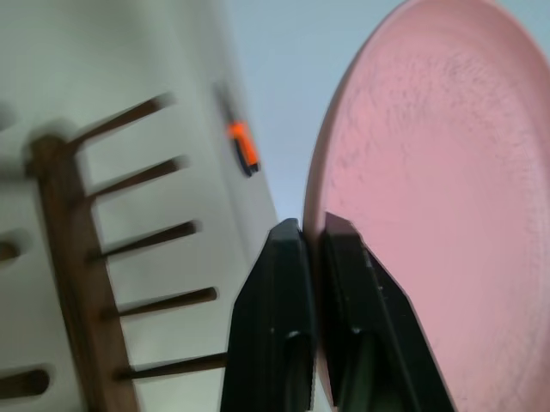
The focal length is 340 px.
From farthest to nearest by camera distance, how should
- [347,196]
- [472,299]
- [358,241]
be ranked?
[472,299] → [347,196] → [358,241]

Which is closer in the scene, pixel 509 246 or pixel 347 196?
pixel 347 196

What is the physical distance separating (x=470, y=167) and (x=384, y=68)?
0.244ft

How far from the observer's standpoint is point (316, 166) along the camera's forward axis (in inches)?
3.42

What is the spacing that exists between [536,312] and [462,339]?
0.06 m

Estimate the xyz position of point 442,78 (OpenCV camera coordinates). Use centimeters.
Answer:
(7.6, -5.7, 15.0)

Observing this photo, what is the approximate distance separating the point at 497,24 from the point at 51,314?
0.893ft

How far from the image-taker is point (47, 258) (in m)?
0.20

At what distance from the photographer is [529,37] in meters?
0.16

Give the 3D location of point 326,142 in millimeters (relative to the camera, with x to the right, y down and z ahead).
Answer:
(14, -17, 88)

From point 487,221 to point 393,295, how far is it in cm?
13.4

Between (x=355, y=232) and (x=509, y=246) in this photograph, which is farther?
(x=509, y=246)

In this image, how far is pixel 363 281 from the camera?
0.224 feet

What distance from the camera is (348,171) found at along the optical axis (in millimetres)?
120

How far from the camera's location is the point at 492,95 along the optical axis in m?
0.17

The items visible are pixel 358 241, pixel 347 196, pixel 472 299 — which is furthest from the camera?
pixel 472 299

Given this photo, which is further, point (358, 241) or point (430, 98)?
point (430, 98)

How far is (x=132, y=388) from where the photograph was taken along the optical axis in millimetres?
219

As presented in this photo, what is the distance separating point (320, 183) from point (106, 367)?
192 millimetres

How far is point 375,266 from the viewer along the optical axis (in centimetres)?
7.3

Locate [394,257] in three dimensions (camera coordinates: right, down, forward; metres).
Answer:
(0.047, 0.020, 0.131)

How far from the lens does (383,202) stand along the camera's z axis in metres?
0.13

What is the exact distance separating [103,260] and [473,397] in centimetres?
21.5
